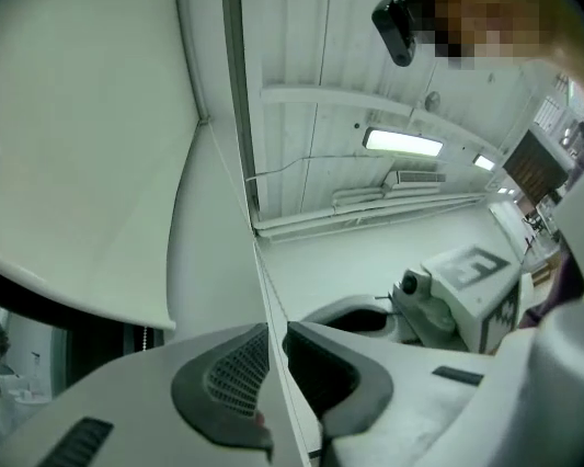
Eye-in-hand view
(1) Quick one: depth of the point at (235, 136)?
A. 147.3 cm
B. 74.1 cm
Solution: B.
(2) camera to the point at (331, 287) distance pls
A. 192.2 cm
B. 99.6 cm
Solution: A.
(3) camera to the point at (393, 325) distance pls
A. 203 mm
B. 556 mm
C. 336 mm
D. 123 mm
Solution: D.
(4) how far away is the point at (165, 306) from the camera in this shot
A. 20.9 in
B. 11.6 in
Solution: B.
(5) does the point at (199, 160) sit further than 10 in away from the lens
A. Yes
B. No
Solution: A.
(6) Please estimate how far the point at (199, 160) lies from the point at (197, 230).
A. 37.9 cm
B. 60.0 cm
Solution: A.
